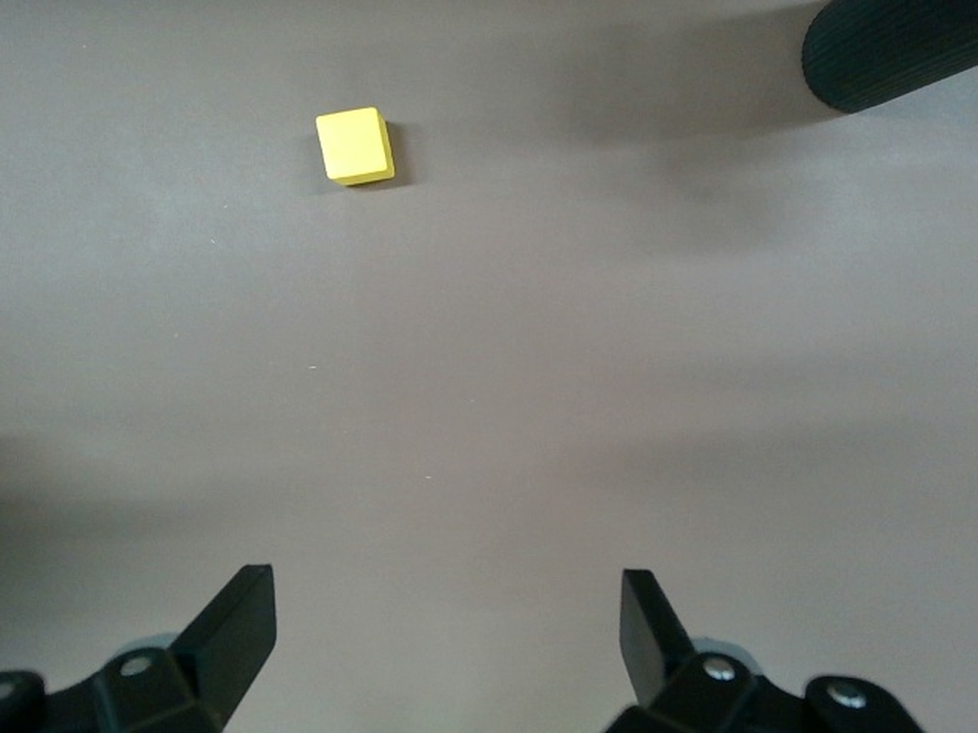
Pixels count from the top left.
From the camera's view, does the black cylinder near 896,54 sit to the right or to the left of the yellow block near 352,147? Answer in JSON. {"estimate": "right"}
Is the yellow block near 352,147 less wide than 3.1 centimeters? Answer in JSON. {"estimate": false}
